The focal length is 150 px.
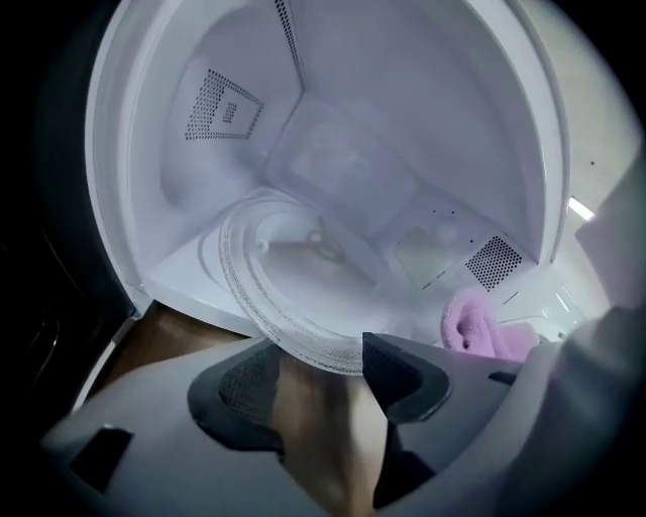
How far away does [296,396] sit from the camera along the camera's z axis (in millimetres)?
108

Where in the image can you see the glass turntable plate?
[288, 268]

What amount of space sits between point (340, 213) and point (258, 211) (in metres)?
0.188

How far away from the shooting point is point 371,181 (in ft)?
0.897

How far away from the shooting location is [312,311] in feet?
0.396

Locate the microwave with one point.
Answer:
(454, 112)

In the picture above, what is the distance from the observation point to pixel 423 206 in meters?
0.245

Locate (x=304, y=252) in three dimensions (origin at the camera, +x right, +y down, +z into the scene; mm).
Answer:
(-21, -10, 173)

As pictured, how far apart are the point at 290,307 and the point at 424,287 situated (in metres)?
0.195

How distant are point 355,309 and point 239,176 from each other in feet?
0.735

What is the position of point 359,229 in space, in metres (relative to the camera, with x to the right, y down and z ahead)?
(0.086, -0.073, 0.341)

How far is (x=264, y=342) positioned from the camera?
80 mm

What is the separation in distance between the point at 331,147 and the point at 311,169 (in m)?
0.054

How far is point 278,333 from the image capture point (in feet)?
0.303

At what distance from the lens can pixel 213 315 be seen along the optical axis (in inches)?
3.36

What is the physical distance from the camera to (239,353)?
62 mm

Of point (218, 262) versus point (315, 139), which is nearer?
point (218, 262)

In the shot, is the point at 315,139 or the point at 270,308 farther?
the point at 315,139

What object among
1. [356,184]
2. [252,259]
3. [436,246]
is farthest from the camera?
[356,184]
